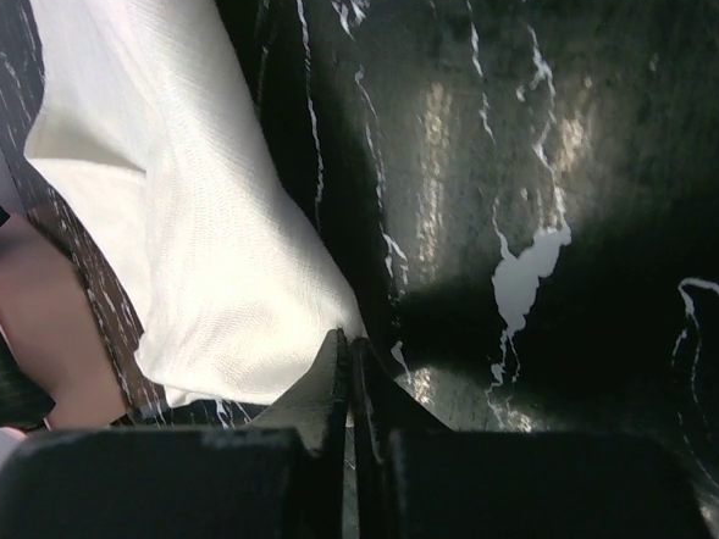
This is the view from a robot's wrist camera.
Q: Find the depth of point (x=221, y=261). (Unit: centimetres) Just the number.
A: 17.6
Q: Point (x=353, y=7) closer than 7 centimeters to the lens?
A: No.
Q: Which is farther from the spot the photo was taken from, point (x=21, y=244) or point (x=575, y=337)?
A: point (x=21, y=244)
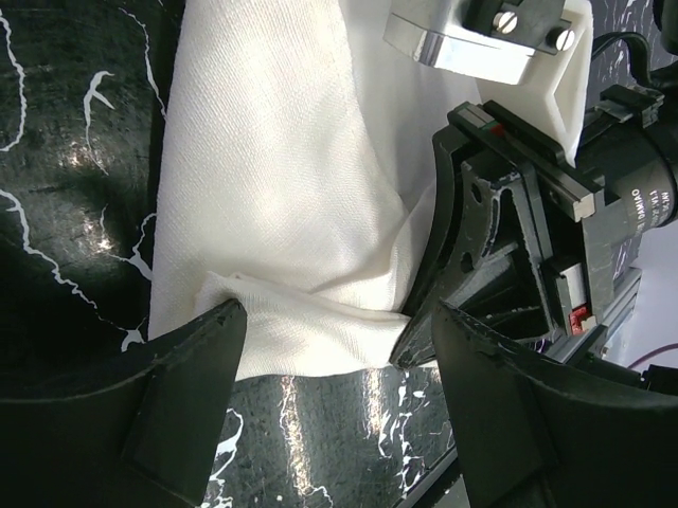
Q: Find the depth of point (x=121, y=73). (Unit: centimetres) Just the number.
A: 11.4
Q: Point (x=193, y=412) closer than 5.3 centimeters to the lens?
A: No.
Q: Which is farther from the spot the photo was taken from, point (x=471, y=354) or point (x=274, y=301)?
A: point (x=274, y=301)
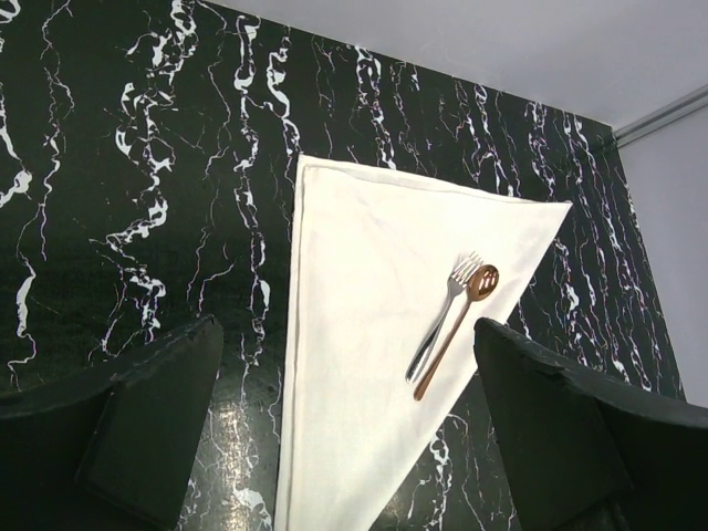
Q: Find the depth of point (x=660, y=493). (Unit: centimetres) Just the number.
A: 6.1
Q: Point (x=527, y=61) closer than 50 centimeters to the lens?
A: No.
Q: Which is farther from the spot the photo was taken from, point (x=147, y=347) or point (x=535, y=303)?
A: point (x=535, y=303)
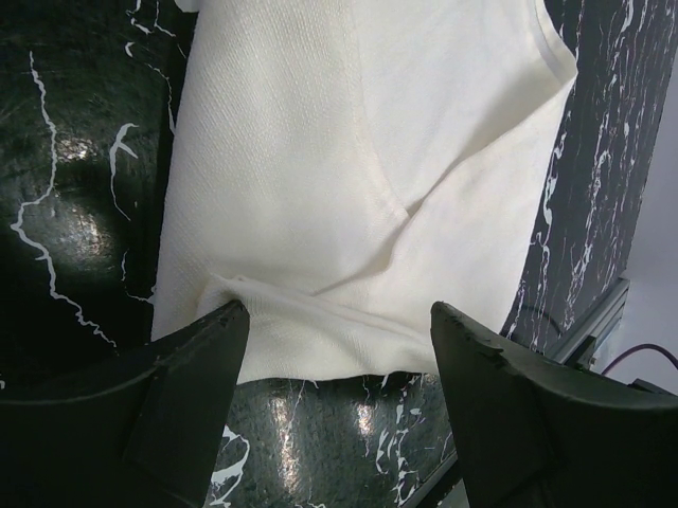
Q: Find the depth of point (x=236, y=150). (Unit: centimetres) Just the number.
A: 13.6
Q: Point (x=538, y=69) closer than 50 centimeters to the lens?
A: Yes.
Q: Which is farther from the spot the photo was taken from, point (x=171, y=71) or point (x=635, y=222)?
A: point (x=635, y=222)
